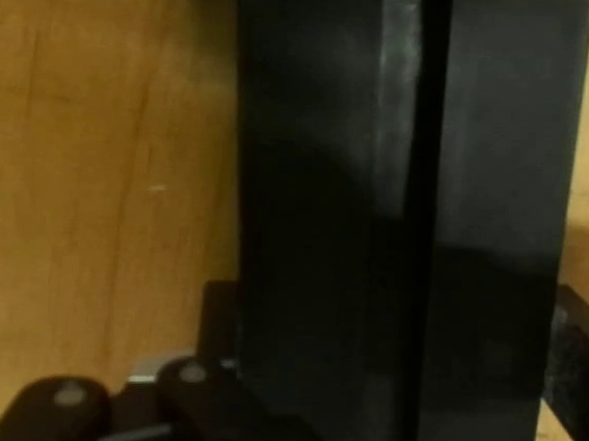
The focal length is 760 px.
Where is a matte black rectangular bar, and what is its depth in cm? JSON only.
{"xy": [519, 31], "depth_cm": 13.1}
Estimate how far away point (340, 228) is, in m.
0.139
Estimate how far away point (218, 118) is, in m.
0.157
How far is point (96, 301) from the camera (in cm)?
16.7
